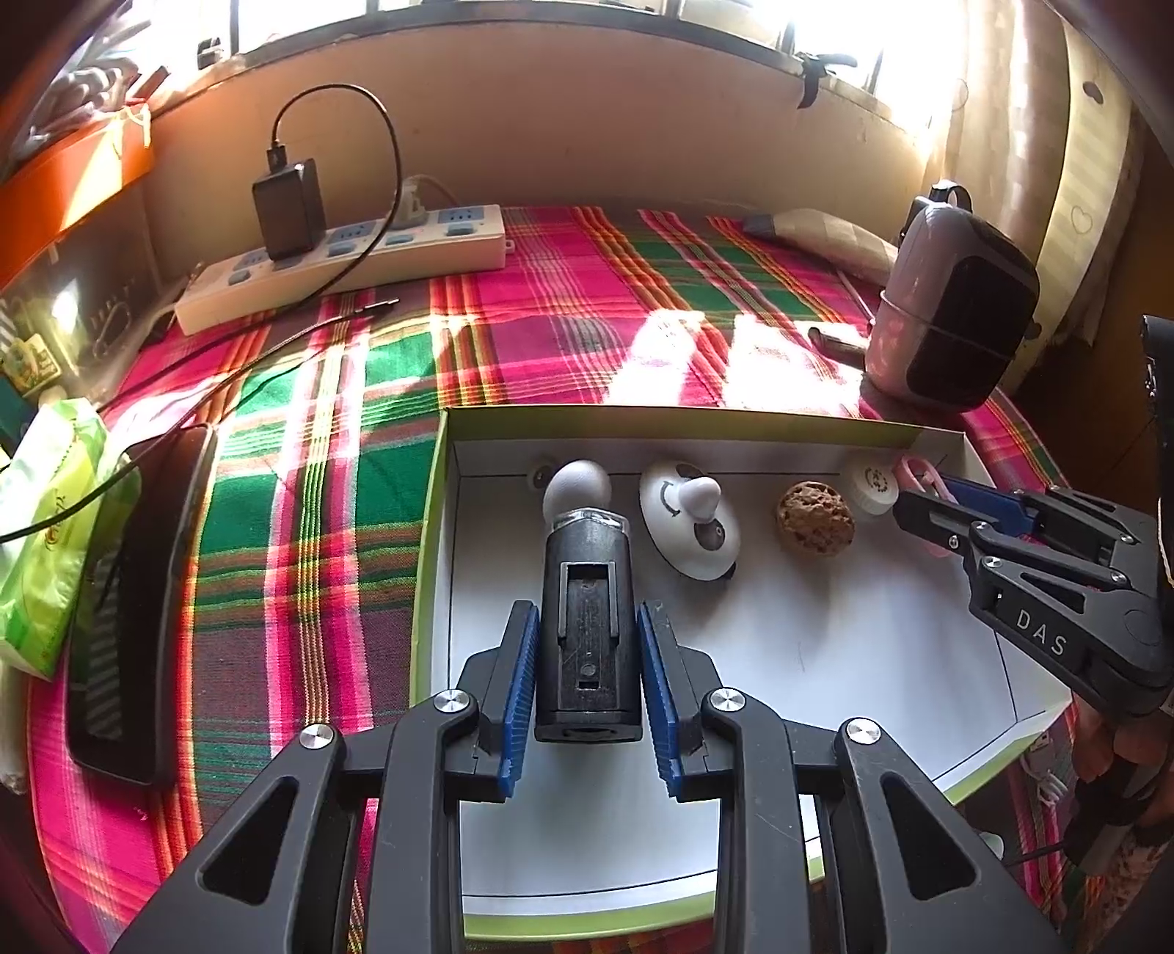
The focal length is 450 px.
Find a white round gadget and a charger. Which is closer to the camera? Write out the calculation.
White round gadget: pixel (690, 521), depth ≈ 13.7 cm
Charger: pixel (287, 197), depth ≈ 19.4 cm
Compare the depths: 13.7 < 19.4
Closer to the camera: white round gadget
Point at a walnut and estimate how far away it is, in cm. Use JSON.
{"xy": [813, 518], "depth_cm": 14.1}
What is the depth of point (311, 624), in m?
0.125
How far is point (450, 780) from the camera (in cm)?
6.3
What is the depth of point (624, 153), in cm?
35.1
